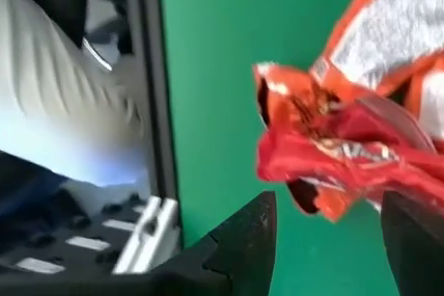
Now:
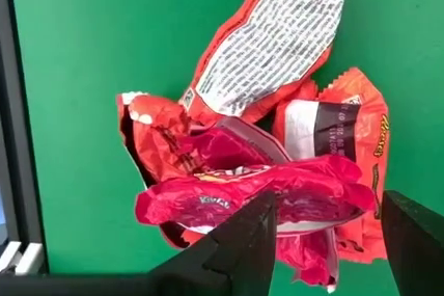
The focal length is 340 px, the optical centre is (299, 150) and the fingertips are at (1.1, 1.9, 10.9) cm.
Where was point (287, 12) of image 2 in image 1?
out of view
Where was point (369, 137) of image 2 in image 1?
out of view
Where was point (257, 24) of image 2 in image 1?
out of view
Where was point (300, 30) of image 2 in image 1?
out of view
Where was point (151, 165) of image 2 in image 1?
[283, 134]
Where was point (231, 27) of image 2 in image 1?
out of view
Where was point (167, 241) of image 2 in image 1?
[297, 206]
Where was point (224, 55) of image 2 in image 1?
[361, 23]
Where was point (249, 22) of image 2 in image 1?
out of view
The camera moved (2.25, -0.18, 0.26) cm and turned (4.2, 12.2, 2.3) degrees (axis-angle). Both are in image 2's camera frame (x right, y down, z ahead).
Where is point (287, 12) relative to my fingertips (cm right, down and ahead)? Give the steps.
In image 1: out of view, so can't triangulate
Depth by eye ~ 12.5 cm
Right of the camera = (x - centre x) * depth / focal length = (287 - 299) * 12.5 / 340 = -0.4 cm
Down from the camera = (y - centre y) * depth / focal length = (12 - 150) * 12.5 / 340 = -5.1 cm
From the fingertips = (right, down, depth) - fingertips = (-0.4, -5.1, 12.5) - (1.1, 1.9, 10.9) = (-1.5, -7.0, 1.6) cm
If I closed now, would that point be between the fingertips? no
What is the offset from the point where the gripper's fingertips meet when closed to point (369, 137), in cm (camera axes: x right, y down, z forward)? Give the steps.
In image 1: out of view, so can't triangulate
Depth by eye ~ 12.9 cm
Right of the camera = (x - centre x) * depth / focal length = (369 - 299) * 12.9 / 340 = 2.7 cm
Down from the camera = (y - centre y) * depth / focal length = (137 - 150) * 12.9 / 340 = -0.5 cm
From the fingertips = (right, down, depth) - fingertips = (2.7, -0.5, 12.9) - (1.1, 1.9, 10.9) = (1.6, -2.4, 2.0) cm
If I closed now, would that point be between the fingertips? no
